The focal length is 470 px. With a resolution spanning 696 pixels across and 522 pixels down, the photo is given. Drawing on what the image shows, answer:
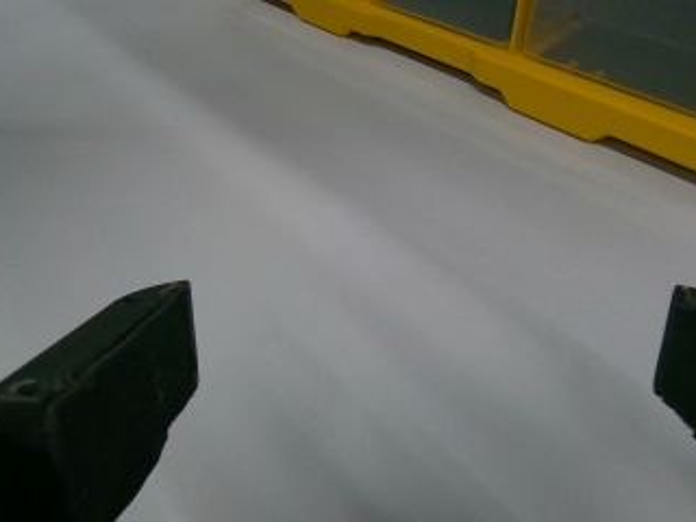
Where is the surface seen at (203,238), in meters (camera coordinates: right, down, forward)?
(-0.063, -0.010, 0.213)

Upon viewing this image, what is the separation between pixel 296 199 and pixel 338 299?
63 millimetres

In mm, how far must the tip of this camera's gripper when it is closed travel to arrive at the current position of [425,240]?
91

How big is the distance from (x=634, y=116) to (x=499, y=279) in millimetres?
107

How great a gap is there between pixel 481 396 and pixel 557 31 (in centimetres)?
18.7

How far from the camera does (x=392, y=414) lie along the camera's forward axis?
5.95 inches

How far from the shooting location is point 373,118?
10.34 inches

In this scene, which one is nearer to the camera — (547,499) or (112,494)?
(112,494)

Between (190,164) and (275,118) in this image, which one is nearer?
(190,164)

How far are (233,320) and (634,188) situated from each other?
185 mm

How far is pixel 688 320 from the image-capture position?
0.075 m

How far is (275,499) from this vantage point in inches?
5.45

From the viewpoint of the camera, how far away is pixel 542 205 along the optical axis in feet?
0.679

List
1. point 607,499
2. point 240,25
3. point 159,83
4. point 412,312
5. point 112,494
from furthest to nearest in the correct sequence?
point 240,25
point 159,83
point 412,312
point 607,499
point 112,494

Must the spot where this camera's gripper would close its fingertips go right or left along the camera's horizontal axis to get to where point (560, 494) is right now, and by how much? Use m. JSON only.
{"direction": "right", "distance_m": 0.044}

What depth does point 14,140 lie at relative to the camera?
281mm

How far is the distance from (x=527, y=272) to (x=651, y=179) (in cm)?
8.8

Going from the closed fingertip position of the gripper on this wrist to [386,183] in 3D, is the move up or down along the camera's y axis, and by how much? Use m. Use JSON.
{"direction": "up", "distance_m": 0.043}

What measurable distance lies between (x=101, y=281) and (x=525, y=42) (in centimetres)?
23.6

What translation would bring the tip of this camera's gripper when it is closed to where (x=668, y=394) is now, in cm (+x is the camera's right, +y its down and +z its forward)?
(4.1, 1.8, -3.1)

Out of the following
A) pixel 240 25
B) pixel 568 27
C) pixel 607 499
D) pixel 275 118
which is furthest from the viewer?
pixel 240 25

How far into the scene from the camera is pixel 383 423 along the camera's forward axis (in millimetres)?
150

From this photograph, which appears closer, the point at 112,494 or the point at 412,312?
the point at 112,494

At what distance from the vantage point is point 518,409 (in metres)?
0.148

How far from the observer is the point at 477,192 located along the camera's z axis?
21.6 centimetres

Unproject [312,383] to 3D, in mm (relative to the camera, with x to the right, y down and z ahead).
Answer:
(-12, 42, 161)

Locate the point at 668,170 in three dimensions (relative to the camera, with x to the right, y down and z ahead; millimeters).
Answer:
(153, -43, 214)
